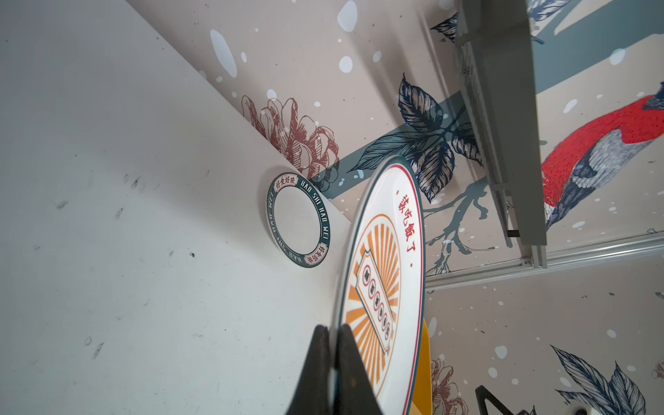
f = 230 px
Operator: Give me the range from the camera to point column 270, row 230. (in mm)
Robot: Depth: 378 mm.
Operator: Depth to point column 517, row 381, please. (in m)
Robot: I'd estimate 0.643 m.
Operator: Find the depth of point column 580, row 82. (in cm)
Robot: That's 38.4 cm.
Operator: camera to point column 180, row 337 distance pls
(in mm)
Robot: Point column 180, row 337 sits about 251 mm away.
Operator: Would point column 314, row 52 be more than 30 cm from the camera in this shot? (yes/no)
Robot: yes
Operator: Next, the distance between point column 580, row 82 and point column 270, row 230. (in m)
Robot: Close to 0.558 m.
